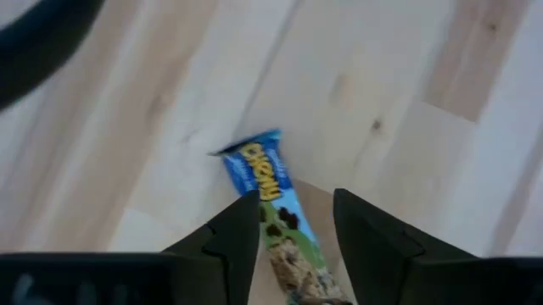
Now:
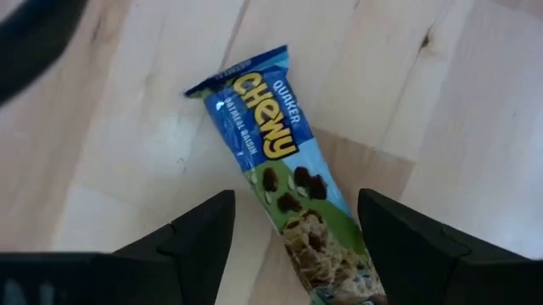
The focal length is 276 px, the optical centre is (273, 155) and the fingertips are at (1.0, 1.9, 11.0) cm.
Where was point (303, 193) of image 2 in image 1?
[283, 224]
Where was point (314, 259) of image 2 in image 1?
[288, 270]
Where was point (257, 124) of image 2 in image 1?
[256, 177]
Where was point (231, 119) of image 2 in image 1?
[239, 172]
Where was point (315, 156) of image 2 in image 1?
[293, 200]
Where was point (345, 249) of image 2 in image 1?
[310, 264]
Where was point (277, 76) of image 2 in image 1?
[272, 146]
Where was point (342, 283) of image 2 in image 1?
[307, 287]
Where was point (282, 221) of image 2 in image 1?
[268, 242]
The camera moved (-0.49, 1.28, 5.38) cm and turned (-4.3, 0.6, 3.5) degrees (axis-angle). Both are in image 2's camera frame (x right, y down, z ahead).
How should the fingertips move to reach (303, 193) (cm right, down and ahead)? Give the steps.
In image 1: (283, 224)
Lens distortion: small
With the camera's turn undone = (283, 224) rotated by (4.3, -0.6, -3.5) degrees = (283, 202)
Shift in x = 283 - 303 = -20 px
Pixels from centre = 283 - 273 = 10 px
Depth = (focal length × move right - pixels from centre × move ahead) / shift = (276 × (-0.49) - 10 × 5.38) / (-20) = (-135.24 - 53.8) / (-20) = -189.04 / (-20) = 9.5 cm
Right of the camera = (x - centre x) × depth / focal length = (303 - 273) × 9.5 / 276 = 1.0 cm
Down from the camera = (y - centre y) × depth / focal length = (193 - 155) × 9.5 / 276 = 1.3 cm
Offset = (right, down, depth) - fingertips = (1.0, 1.3, 9.5) - (1.0, 1.9, 11.0) = (0.0, -0.6, -1.5) cm
Is that point where the fingertips would close? maybe
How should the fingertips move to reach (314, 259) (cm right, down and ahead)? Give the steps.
In image 1: (288, 270)
Lens distortion: small
With the camera's turn undone = (288, 270) rotated by (4.3, -0.6, -3.5) degrees = (291, 245)
Shift in x = 291 - 314 = -23 px
Pixels from centre = 291 - 273 = 18 px
Depth = (focal length × move right - pixels from centre × move ahead) / shift = (276 × (-0.49) - 18 × 5.38) / (-23) = (-135.24 - 96.84) / (-23) = -232.08 / (-23) = 10.1 cm
Right of the camera = (x - centre x) × depth / focal length = (314 - 273) × 10.1 / 276 = 1.5 cm
Down from the camera = (y - centre y) × depth / focal length = (259 - 155) × 10.1 / 276 = 3.8 cm
Offset = (right, down, depth) - fingertips = (1.5, 3.8, 10.1) - (1.0, 1.9, 11.0) = (0.5, 1.9, -0.9) cm
Is that point where the fingertips would close? maybe
